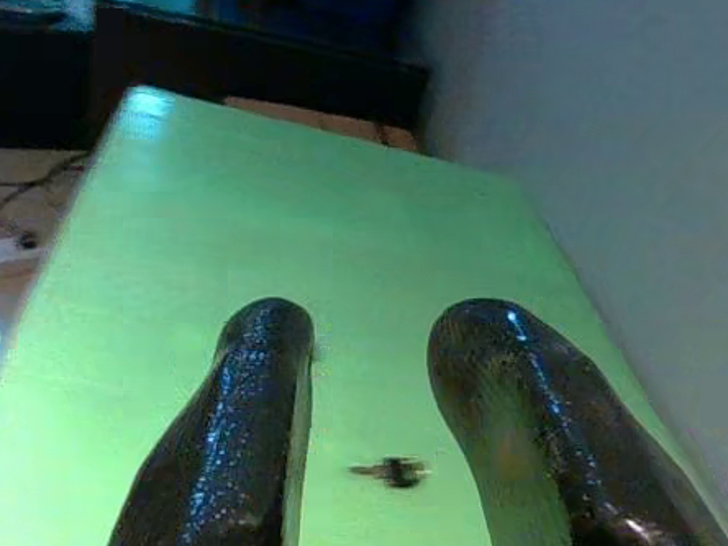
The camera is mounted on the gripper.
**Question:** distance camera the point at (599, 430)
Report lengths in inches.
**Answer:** 2.7

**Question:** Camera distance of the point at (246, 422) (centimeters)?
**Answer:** 6.8

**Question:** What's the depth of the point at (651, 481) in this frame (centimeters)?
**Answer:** 6.3

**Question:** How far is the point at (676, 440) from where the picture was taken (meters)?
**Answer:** 0.484

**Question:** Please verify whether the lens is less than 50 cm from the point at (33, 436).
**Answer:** Yes.

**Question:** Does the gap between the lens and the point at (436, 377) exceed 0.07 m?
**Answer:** Yes.

